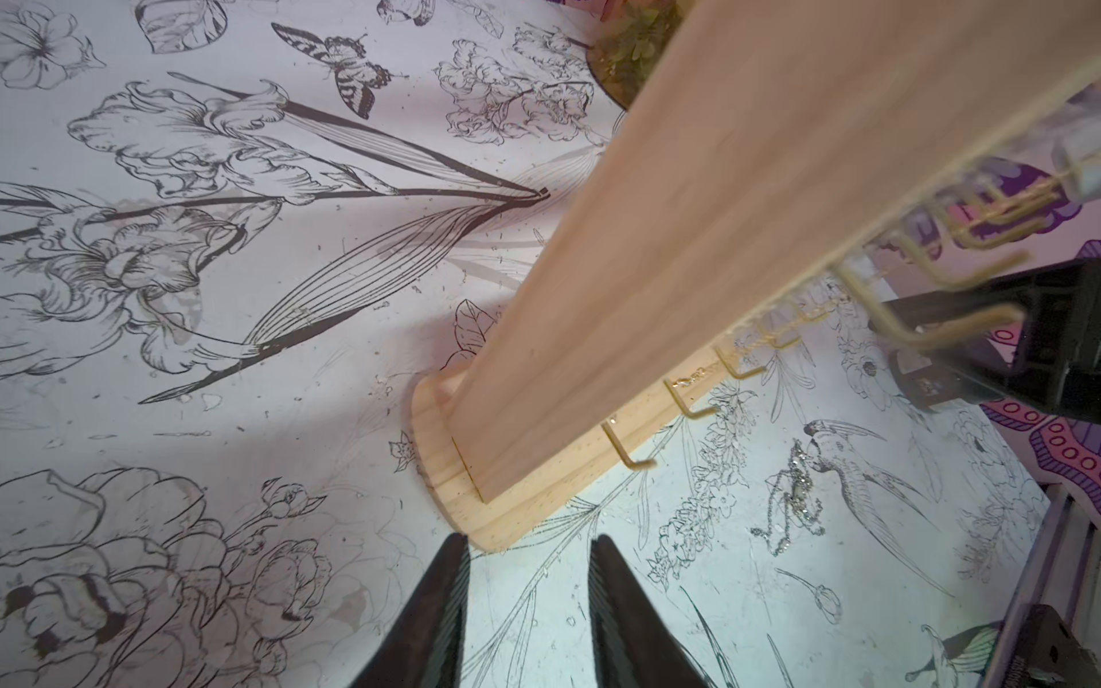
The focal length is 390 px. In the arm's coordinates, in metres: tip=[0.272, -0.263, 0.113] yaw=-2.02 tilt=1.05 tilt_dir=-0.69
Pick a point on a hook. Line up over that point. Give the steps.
Hook: pixel (648, 464)
Spot straight below the gripper: (445, 568)
Error right in the image ≈ 0.118 m
Error up in the image ≈ 0.052 m
Image right, in the arm's axes = (cos(yaw), sin(yaw)) = (cos(-2.02), sin(-2.02)) = (-0.434, -0.901)
Image up, in the arm's axes = (-sin(yaw), cos(yaw)) = (0.901, -0.434)
Move = error right × image right + error up × image up = 0.118 × (-0.434, -0.901) + 0.052 × (0.901, -0.434) = (-0.004, -0.129) m
Target = tip + move = (0.272, -0.263) + (-0.004, -0.129) = (0.268, -0.392) m
Distance to move = √((-0.004)² + (-0.129)²) = 0.129 m
Lined up before moving (within 0.02 m)? 0.129 ≥ 0.02, so no
